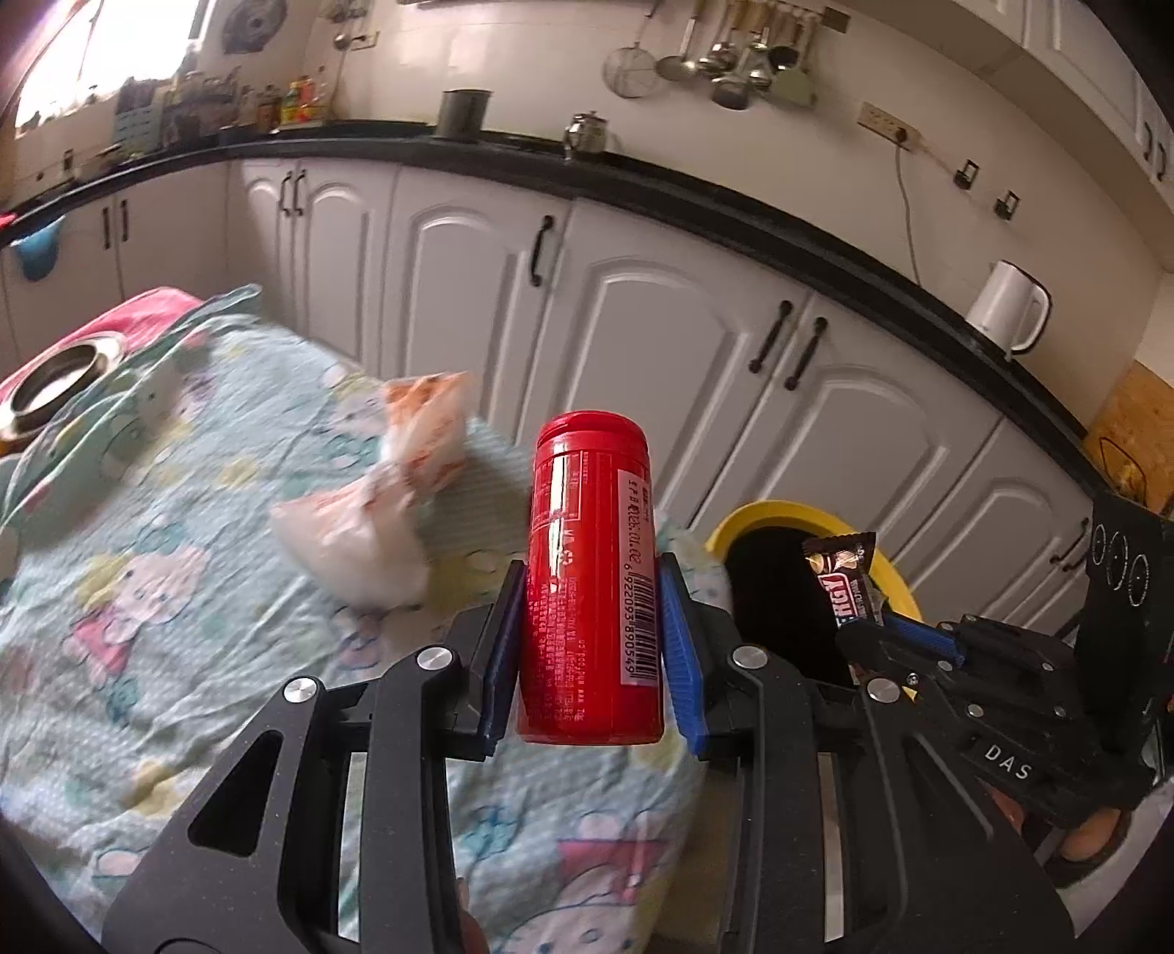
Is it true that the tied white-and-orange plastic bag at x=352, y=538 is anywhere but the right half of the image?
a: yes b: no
a
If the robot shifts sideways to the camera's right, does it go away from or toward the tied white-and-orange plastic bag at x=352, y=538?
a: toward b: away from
b
